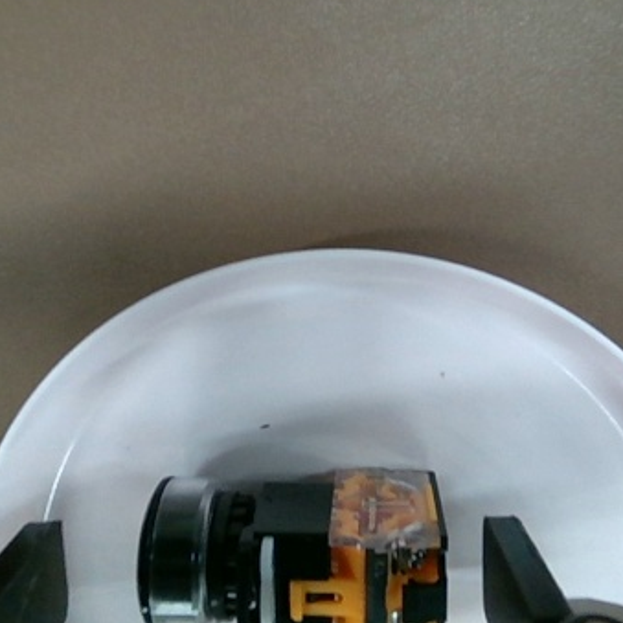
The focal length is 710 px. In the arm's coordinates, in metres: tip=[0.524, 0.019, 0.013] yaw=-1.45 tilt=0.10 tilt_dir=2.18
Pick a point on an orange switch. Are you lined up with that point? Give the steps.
Orange switch: pixel (313, 574)
Spot straight below the gripper: (273, 531)
Error right in the picture ≈ 0.010 m
Error up in the picture ≈ -0.001 m
Picture right, in the arm's axes = (cos(yaw), sin(yaw)) = (cos(-1.45), sin(-1.45)) = (0.121, -0.993)
Picture up, in the arm's axes = (-sin(yaw), cos(yaw)) = (0.993, 0.121)
Move = error right * picture right + error up * picture up = 0.010 * (0.121, -0.993) + (-0.001) * (0.993, 0.121) = (0.000, -0.010) m
Target = tip + move = (0.524, 0.019) + (0.000, -0.010) = (0.524, 0.009) m
Length of the move = sqrt(0.000^2 + (-0.010)^2) = 0.010 m
Lined up (within 0.02 m)? 0.010 < 0.02, so yes
